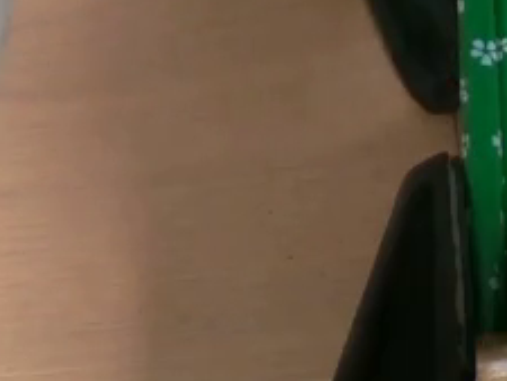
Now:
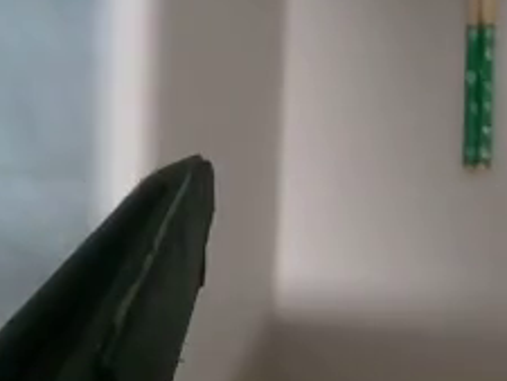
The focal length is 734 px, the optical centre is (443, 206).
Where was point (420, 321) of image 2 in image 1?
out of view
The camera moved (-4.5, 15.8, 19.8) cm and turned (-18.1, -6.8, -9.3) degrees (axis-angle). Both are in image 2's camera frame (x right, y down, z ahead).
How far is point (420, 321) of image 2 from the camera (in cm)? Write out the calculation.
In image 1: out of view, so can't triangulate
Depth ~ 42.6 cm
